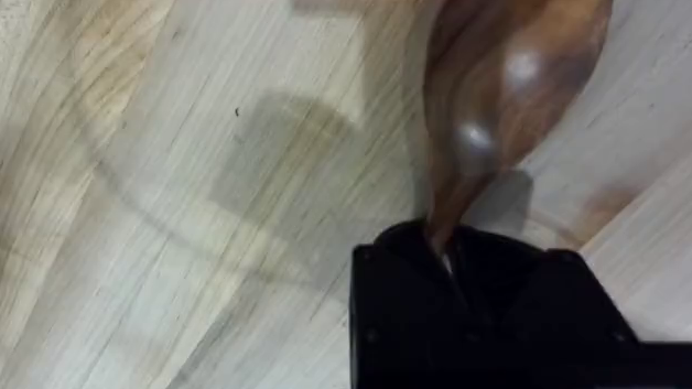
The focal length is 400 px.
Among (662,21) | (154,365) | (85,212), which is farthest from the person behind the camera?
(154,365)

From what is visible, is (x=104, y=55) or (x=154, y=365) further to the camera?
(x=154, y=365)

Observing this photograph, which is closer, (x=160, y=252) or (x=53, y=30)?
(x=53, y=30)

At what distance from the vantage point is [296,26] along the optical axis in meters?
0.170

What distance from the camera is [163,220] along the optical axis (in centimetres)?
20.9

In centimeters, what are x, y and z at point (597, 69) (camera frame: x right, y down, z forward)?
(11.0, -5.4, 17.7)

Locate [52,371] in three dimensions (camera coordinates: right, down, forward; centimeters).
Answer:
(-18.8, 11.4, 25.5)

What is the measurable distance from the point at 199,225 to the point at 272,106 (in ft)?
0.248

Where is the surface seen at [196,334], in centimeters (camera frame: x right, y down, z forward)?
(-9.0, 8.4, 24.1)

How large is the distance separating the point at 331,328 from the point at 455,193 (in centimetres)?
11.2

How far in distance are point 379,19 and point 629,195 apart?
15.1 centimetres

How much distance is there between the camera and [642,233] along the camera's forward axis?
0.209 meters

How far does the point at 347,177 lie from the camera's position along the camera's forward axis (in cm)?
19.8

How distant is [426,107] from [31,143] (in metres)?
0.189

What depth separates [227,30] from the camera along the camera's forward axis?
171 millimetres

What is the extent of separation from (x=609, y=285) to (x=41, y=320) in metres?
0.330

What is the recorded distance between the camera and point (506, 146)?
18.0 cm

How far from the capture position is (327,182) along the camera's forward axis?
19.9cm

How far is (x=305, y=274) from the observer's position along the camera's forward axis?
22.2 centimetres

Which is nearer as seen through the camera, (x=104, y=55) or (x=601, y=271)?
(x=104, y=55)

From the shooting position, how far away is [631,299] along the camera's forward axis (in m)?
0.227

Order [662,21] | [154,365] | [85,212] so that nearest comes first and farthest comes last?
[662,21]
[85,212]
[154,365]

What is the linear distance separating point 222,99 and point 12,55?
0.301ft
